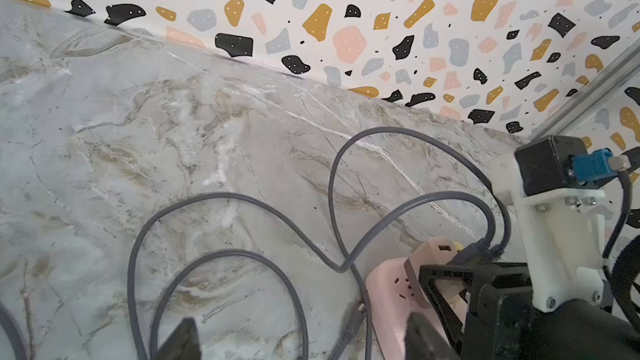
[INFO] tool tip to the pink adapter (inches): 9.8
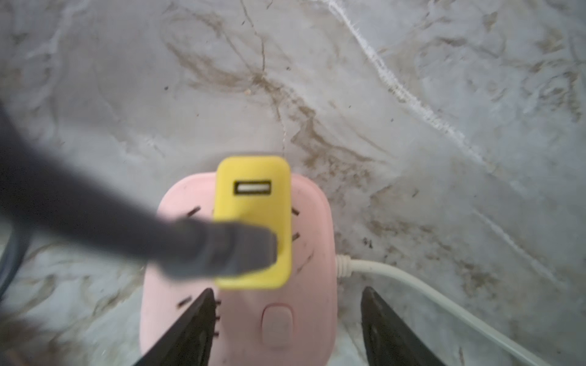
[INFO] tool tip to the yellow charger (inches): 2.3
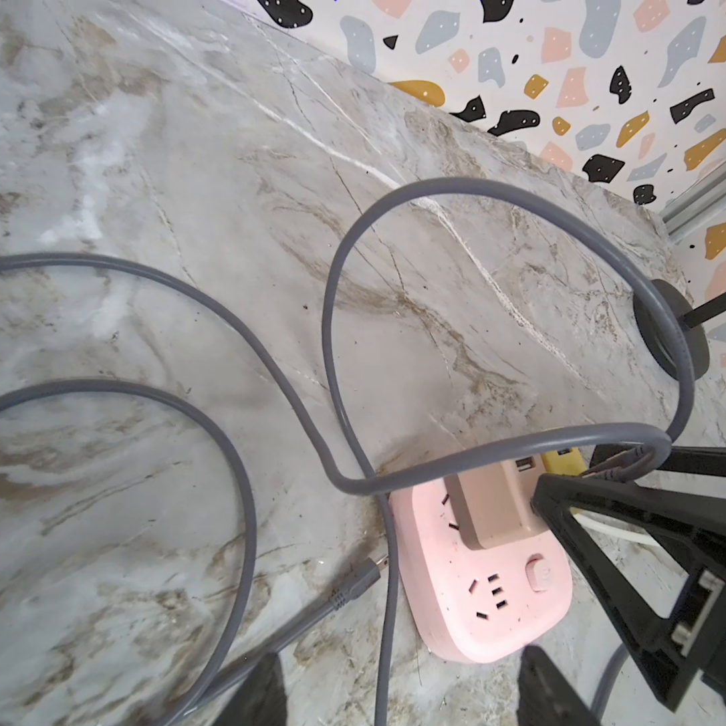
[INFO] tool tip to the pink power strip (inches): 5.6
